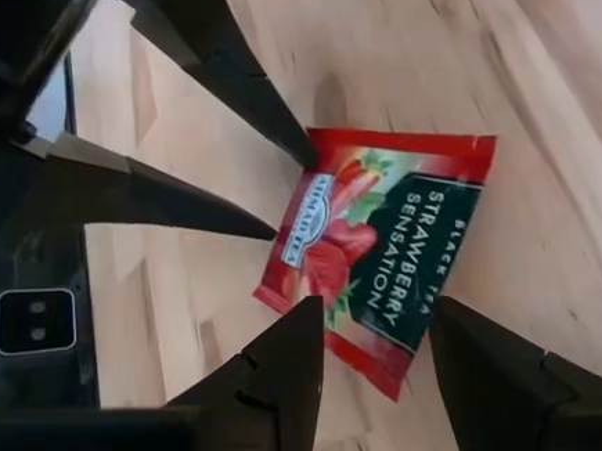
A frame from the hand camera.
**Question:** Can you tell me which is farther away, the surface at (417, 123) or the surface at (545, 353)?
**Answer:** the surface at (417, 123)

**Question:** whats closer to the camera the surface at (126, 321) or the surface at (190, 122)
**Answer:** the surface at (190, 122)

**Question:** Is it the surface at (408, 219) or the surface at (186, 76) that's closer to the camera?
**Answer:** the surface at (408, 219)

**Question:** Is the surface at (96, 127) less than 16 cm from the camera?
**Answer:** no

**Question:** Straight-line distance, the surface at (417, 123) to the surface at (545, 353)?
**Answer:** 7.6 cm

